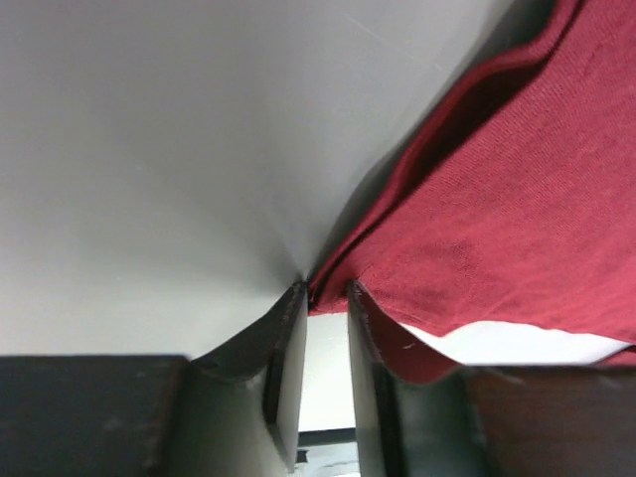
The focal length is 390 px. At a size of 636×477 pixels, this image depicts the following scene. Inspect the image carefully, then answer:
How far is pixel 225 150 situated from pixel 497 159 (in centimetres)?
7.6

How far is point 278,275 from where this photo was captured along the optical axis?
14.0 centimetres

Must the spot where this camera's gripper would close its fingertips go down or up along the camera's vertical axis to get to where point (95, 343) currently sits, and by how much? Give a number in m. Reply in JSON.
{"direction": "down", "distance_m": 0.021}

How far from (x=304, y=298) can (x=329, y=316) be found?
51 mm

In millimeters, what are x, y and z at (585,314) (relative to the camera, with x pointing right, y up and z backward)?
(152, -44, -223)

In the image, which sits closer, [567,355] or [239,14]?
[239,14]

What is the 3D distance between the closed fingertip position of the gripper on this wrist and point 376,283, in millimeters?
20

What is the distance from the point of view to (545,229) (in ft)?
0.476

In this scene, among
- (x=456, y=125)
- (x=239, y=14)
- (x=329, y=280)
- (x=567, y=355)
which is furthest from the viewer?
(x=567, y=355)

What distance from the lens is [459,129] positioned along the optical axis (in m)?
0.103

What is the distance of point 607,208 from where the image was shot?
0.143m

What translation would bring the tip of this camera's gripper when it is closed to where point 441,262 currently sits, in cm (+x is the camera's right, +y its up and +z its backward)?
(4.5, 1.0, -0.2)

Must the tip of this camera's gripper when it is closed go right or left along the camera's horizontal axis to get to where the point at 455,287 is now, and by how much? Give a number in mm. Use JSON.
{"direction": "right", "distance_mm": 56}

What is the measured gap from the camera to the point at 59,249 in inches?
4.22

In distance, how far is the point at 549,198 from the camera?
0.428 feet

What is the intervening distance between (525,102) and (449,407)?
0.295ft

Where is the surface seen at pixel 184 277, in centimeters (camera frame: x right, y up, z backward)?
(-4.6, -1.3, -12.9)

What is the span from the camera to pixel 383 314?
10.7 cm

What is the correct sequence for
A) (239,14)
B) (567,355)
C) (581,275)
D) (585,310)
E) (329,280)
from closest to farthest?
(239,14) → (329,280) → (581,275) → (585,310) → (567,355)

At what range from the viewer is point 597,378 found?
3.3cm

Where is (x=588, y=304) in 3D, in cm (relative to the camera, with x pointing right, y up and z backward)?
(14.6, -3.6, -21.1)

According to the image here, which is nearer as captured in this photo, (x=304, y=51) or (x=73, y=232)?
(x=304, y=51)

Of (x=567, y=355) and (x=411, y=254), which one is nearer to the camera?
(x=411, y=254)

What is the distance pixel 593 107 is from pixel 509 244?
0.195 ft

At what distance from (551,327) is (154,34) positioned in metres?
0.249

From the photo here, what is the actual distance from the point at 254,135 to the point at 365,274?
7.3 cm

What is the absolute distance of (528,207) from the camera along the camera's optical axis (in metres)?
0.133
